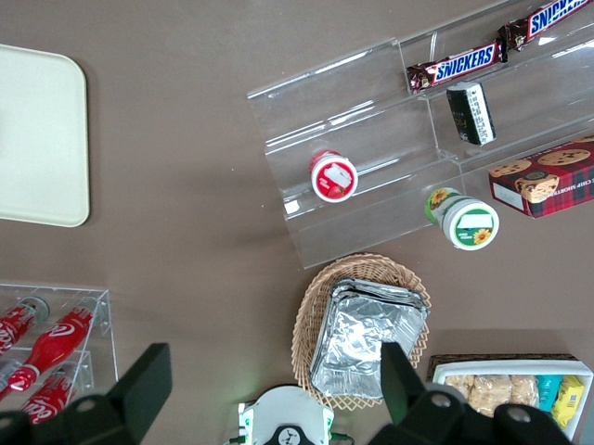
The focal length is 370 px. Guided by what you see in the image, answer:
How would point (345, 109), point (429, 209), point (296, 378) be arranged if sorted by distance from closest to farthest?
point (429, 209) → point (345, 109) → point (296, 378)

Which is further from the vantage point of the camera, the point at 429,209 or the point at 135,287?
the point at 135,287

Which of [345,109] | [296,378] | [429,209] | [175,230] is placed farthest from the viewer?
[296,378]

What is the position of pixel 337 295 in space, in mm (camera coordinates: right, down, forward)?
(54, 117, 569)

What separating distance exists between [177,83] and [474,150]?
1.423 ft

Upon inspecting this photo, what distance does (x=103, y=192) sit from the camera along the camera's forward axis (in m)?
0.572

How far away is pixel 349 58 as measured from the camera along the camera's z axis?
0.526 m

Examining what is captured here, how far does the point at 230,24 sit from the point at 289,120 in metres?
0.148

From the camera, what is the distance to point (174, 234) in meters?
0.600

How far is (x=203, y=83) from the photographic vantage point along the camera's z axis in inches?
20.81

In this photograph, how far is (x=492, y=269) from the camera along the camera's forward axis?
2.121ft

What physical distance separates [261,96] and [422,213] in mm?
284

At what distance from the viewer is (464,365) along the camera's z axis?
26.40 inches

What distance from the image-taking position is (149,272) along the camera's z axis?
0.620 metres

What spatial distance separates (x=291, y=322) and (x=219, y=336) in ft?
0.434

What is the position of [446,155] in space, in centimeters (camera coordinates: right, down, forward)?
(21.6, -9.7, 55.3)

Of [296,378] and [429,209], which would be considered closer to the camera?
[429,209]

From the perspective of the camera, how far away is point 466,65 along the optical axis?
46.4cm

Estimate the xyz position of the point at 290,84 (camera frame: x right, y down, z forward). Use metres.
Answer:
(-0.017, -0.195, 0.530)

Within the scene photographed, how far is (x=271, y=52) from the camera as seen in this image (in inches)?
20.46

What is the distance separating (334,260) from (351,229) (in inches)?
3.02

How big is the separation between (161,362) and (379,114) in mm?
498

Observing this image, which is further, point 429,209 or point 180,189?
point 180,189
